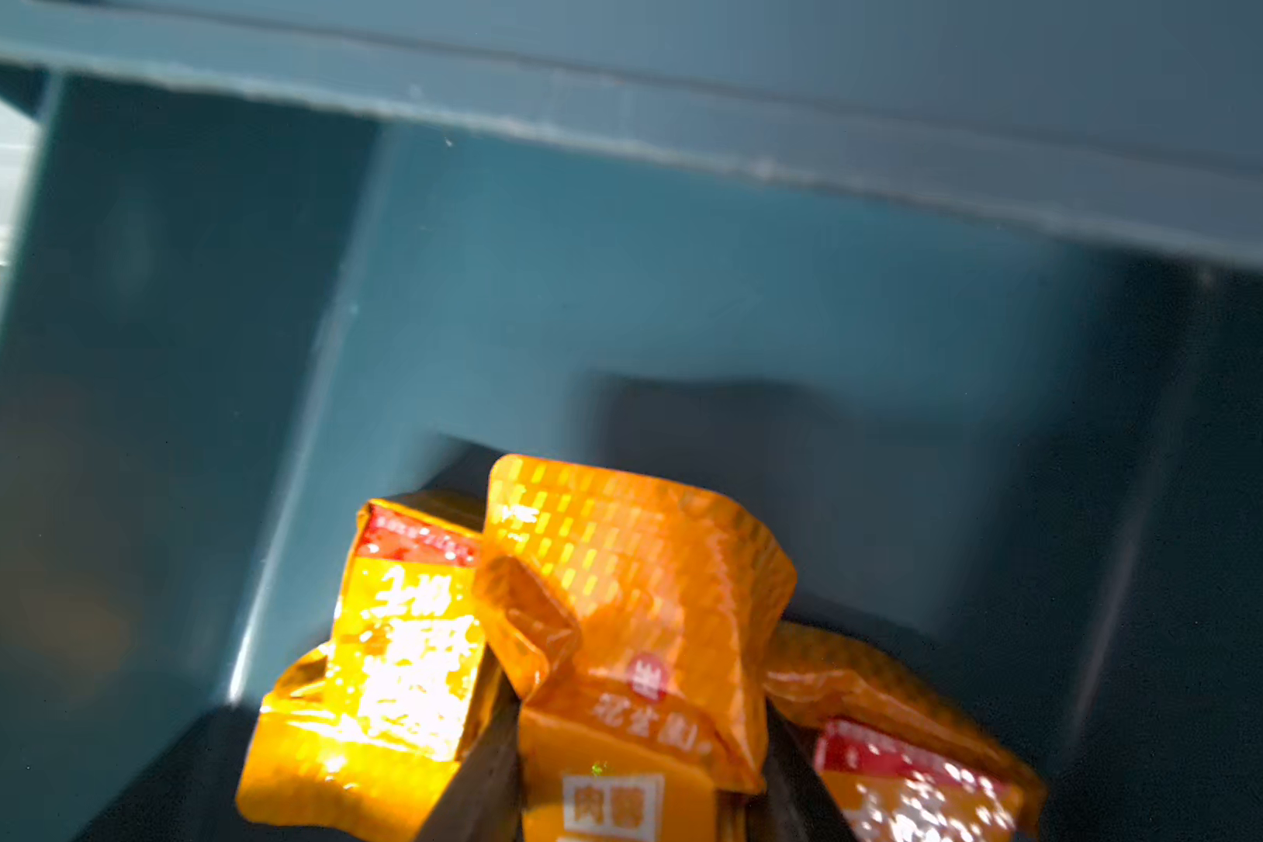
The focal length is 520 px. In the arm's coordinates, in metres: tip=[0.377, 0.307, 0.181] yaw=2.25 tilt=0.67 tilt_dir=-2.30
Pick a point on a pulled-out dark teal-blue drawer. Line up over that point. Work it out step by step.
Pulled-out dark teal-blue drawer: at (136, 401)
Spot straight below the gripper: (632, 748)
Gap right in the image ≈ -0.090 m
Gap up in the image ≈ 0.057 m
Image right, in the arm's axes = (cos(yaw), sin(yaw)) = (cos(2.25), sin(2.25)) = (-0.628, 0.778)
Image up, in the arm's axes = (-sin(yaw), cos(yaw)) = (-0.778, -0.628)
Move = gap right × image right + gap up × image up = -0.090 × (-0.628, 0.778) + 0.057 × (-0.778, -0.628) = (0.012, -0.106) m
Target = tip + move = (0.377, 0.307) + (0.012, -0.106) = (0.389, 0.201) m
Distance to move = √(0.012² + (-0.106)²) = 0.107 m
Lined up to begin with (within 0.02 m)? 0.107 ≥ 0.02, so no
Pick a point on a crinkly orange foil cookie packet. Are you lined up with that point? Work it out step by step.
Crinkly orange foil cookie packet: at (621, 611)
Spot straight below the gripper: (632, 748)
Gap right in the image ≈ 0.001 m
Gap up in the image ≈ 0.025 m
Image right, in the arm's axes = (cos(yaw), sin(yaw)) = (cos(2.25), sin(2.25)) = (-0.628, 0.778)
Image up, in the arm's axes = (-sin(yaw), cos(yaw)) = (-0.778, -0.628)
Move = gap right × image right + gap up × image up = 0.001 × (-0.628, 0.778) + 0.025 × (-0.778, -0.628) = (-0.020, -0.015) m
Target = tip + move = (0.377, 0.307) + (-0.020, -0.015) = (0.357, 0.292) m
Distance to move = √((-0.020)² + (-0.015)²) = 0.025 m
Lined up (within 0.02 m)? 0.025 ≥ 0.02, so no
